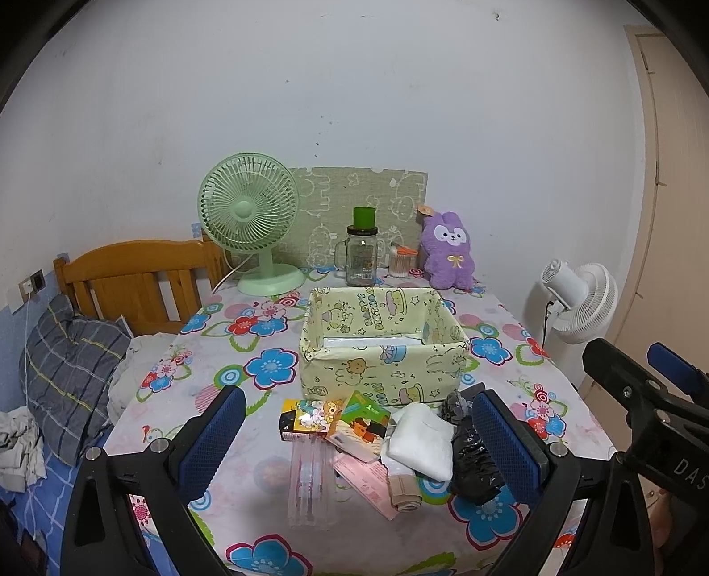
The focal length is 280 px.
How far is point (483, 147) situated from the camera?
0.663 m

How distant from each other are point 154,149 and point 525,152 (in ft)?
3.733

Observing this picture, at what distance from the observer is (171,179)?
64.6 centimetres

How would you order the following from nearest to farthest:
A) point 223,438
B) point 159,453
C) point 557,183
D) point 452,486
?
point 159,453 → point 223,438 → point 452,486 → point 557,183

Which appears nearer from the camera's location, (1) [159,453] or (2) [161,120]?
(1) [159,453]

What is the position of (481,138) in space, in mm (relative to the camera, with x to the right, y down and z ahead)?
(363, -441, 650)

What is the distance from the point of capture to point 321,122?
24.77 inches

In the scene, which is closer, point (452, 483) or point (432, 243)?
point (452, 483)

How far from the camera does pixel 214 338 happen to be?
454 millimetres

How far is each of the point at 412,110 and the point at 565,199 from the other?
2.000 feet

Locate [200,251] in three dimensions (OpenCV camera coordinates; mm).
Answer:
(-450, -114, 711)

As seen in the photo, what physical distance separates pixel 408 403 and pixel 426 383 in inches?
1.59

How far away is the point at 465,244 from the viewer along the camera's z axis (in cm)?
67.5

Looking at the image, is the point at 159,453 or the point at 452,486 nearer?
the point at 159,453

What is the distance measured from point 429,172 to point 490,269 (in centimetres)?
36.9

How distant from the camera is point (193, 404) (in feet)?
1.011

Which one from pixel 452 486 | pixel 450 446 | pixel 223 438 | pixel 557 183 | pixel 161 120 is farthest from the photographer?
pixel 557 183

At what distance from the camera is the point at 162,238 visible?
71.3 cm

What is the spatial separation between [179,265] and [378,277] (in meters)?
0.606

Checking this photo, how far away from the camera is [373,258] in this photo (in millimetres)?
646

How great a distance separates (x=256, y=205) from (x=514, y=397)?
0.552 meters

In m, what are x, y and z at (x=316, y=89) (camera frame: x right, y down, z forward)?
(-0.101, -0.533, 0.587)

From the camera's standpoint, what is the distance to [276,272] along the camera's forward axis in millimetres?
685
